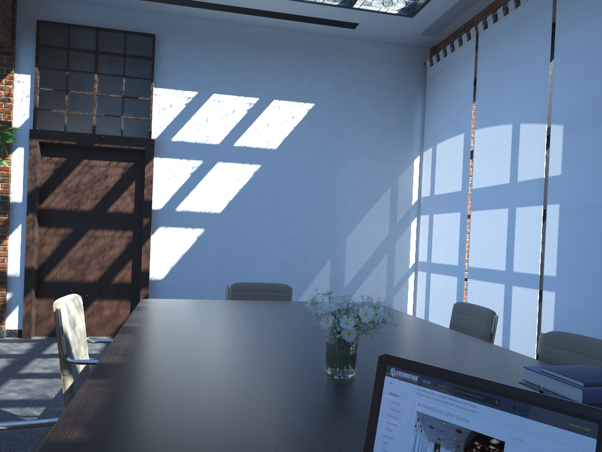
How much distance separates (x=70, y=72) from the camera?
615 cm

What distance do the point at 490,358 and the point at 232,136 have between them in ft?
16.6

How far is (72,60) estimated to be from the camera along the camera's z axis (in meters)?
6.15

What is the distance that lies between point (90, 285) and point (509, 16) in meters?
5.56

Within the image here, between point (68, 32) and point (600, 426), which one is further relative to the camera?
point (68, 32)

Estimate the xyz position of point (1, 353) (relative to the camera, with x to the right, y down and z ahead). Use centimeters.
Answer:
(-306, 109, 532)

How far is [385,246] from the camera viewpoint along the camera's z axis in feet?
23.3

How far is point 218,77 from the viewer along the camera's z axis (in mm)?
6568

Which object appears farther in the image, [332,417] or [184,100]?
[184,100]

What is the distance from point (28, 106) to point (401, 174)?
15.5 ft

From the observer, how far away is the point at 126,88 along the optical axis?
6.29 meters

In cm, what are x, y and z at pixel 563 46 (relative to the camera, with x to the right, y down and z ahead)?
(226, -173, 449)

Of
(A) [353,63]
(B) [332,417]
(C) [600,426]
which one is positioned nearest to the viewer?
(C) [600,426]

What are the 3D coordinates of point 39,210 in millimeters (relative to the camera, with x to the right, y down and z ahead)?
(-3115, -433, 6196)

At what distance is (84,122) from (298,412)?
5.75 m

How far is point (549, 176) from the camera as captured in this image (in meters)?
4.60

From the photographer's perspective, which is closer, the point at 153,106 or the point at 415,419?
the point at 415,419

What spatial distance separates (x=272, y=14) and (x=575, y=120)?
433cm

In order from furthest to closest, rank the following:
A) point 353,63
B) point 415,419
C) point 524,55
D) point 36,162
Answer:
point 353,63 → point 36,162 → point 524,55 → point 415,419

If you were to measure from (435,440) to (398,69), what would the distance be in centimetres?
693

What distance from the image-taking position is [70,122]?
6.16 metres

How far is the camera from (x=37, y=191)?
20.0 feet

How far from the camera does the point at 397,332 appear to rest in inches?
111
